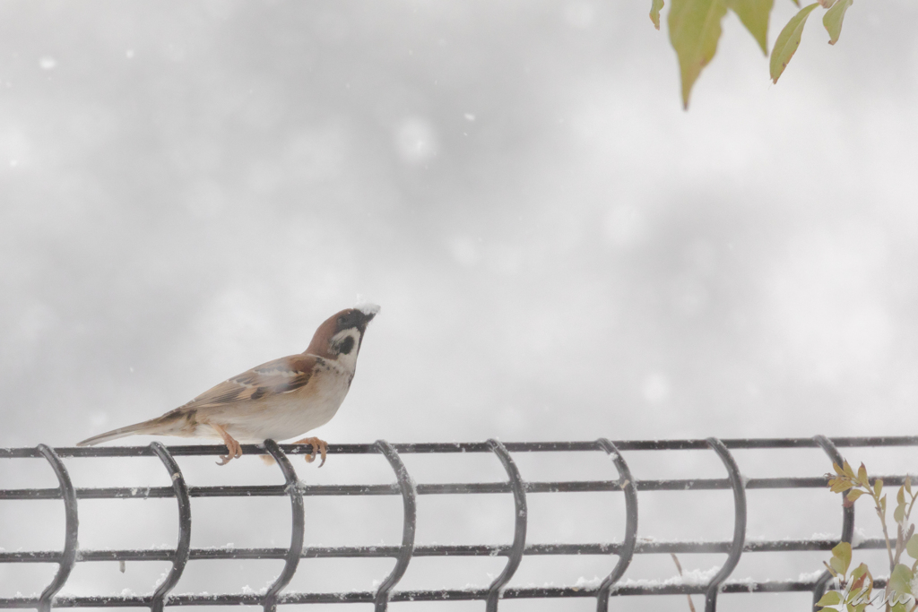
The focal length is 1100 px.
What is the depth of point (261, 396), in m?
0.446
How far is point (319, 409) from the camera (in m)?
0.457
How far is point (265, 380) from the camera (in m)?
0.454
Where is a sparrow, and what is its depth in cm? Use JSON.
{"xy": [270, 394], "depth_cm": 44.7}
